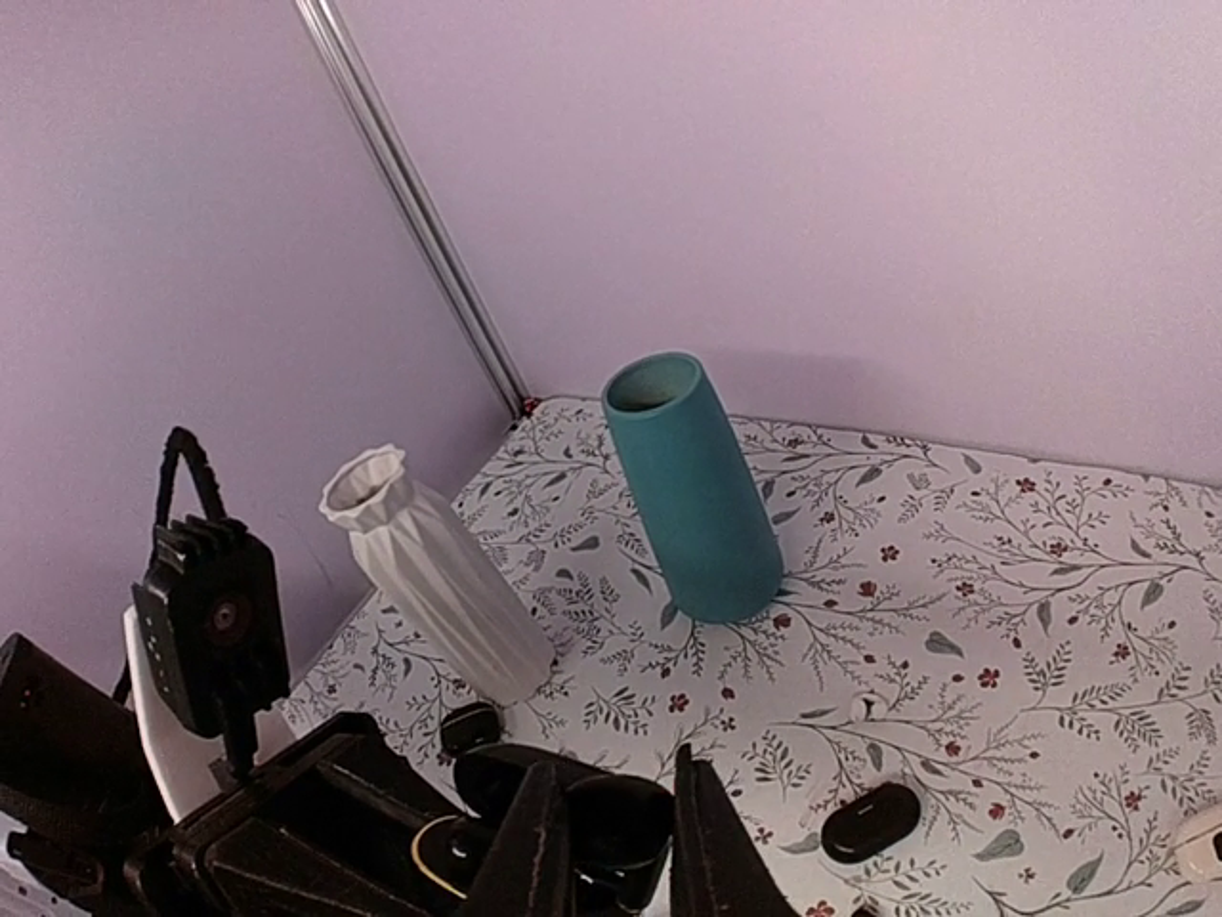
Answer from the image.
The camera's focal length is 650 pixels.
Does the width of the white ribbed vase at (413, 545) exceed 10 cm? -> Nope
Tell me the width of the teal vase at (680, 457) in the real world. -> 8.2 cm
How far do you reckon the teal vase at (680, 457) is from the white ribbed vase at (413, 545)? -> 18.4 cm
